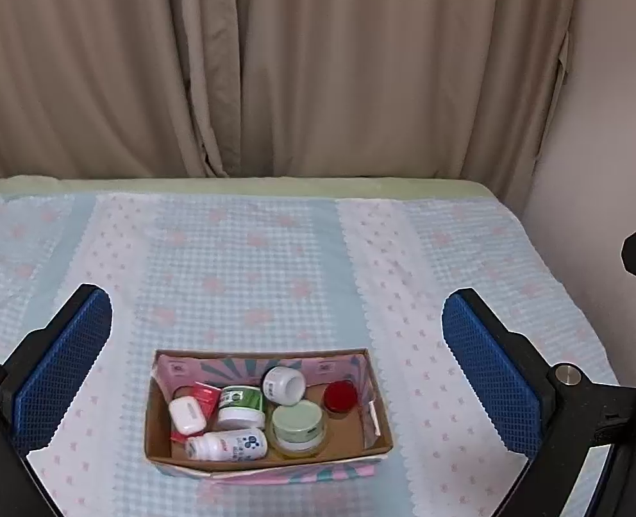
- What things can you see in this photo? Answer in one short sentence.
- There is an open box of small jars and bottles, a patterned bedspread, beige curtains and two gripper fingers.
- The spot at (357,75): less than 330 mm from camera? Answer yes or no.
- no
- In this picture, how far from the camera is the bed near (215,260)? Use a full sentence.
- Measured from the camera, the bed near (215,260) is 774 mm away.
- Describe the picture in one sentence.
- A gripper with blue-padded fingers faces an open cardboard box of small containers sitting on a pastel patterned cover, with beige curtains behind.
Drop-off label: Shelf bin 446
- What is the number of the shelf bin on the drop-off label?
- Shelf bin 446
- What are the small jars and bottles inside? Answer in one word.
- Box
